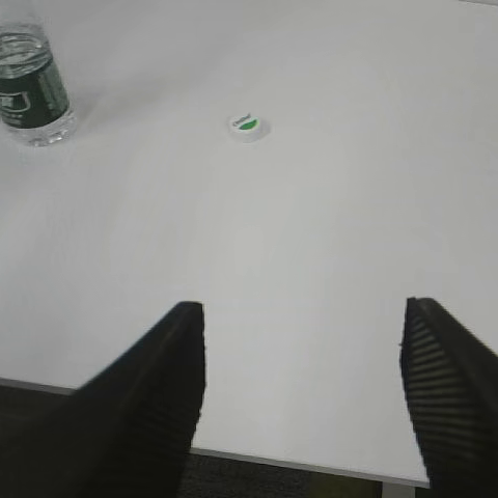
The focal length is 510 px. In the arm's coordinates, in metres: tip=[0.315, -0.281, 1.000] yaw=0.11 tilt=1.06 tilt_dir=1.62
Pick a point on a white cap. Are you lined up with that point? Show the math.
White cap: pixel (248, 129)
Spot straight below the gripper: (259, 495)
Offset right in the picture ≈ -0.023 m
Offset up in the picture ≈ 0.302 m
Picture right, in the arm's axes = (cos(yaw), sin(yaw)) = (cos(0.11), sin(0.11)) = (0.994, 0.110)
Picture up, in the arm's axes = (-sin(yaw), cos(yaw)) = (-0.110, 0.994)
Move = offset right × picture right + offset up × picture up = -0.023 × (0.994, 0.110) + 0.302 × (-0.110, 0.994) = (-0.056, 0.298) m
Target = tip + move = (0.315, -0.281) + (-0.056, 0.298) = (0.259, 0.017) m
Distance to move = √((-0.056)² + 0.298²) = 0.303 m
Lined up (within 0.02 m)? 0.303 ≥ 0.02, so no
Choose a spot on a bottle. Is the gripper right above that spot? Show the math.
Bottle: pixel (17, 67)
Spot straight below the gripper: (259, 495)
Offset right in the picture ≈ -0.203 m
Offset up in the picture ≈ 0.292 m
Picture right, in the arm's axes = (cos(yaw), sin(yaw)) = (cos(0.11), sin(0.11)) = (0.994, 0.110)
Picture up, in the arm's axes = (-sin(yaw), cos(yaw)) = (-0.110, 0.994)
Move = offset right × picture right + offset up × picture up = -0.203 × (0.994, 0.110) + 0.292 × (-0.110, 0.994) = (-0.234, 0.268) m
Target = tip + move = (0.315, -0.281) + (-0.234, 0.268) = (0.081, -0.013) m
Distance to move = √((-0.234)² + 0.268²) = 0.356 m
Lined up (within 0.02 m)? 0.356 ≥ 0.02, so no
